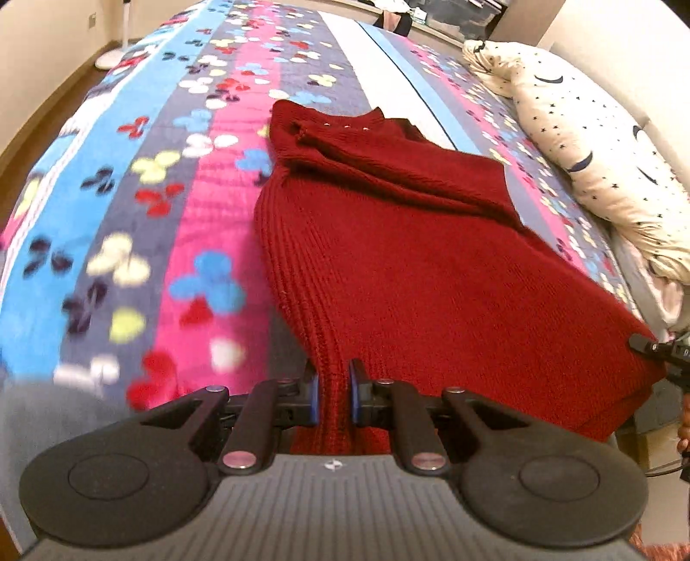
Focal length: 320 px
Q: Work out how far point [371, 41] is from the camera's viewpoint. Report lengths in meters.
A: 1.000 meters.
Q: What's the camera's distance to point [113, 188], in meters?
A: 0.310 meters.
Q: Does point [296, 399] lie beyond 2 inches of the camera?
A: Yes.
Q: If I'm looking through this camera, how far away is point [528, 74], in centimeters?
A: 95.8 centimeters.
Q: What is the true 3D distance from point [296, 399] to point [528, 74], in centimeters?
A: 153.1 centimeters.
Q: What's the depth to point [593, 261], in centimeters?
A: 66.1 centimeters.
